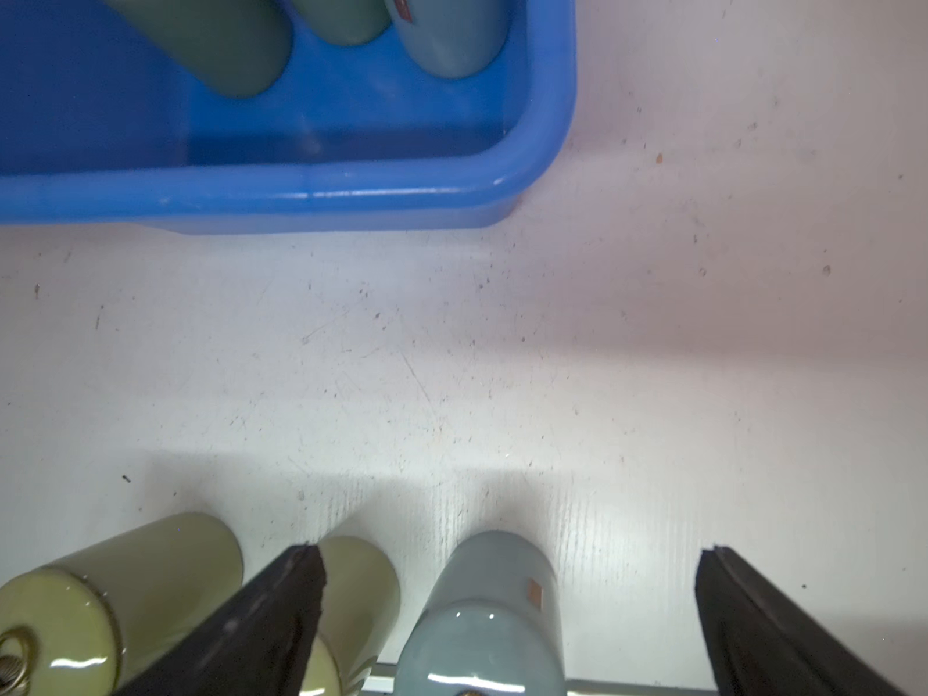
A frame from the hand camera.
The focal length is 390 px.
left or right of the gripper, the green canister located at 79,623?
left

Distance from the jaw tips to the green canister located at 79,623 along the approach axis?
4.5 cm

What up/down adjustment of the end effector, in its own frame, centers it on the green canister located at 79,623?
down: 10.0 cm

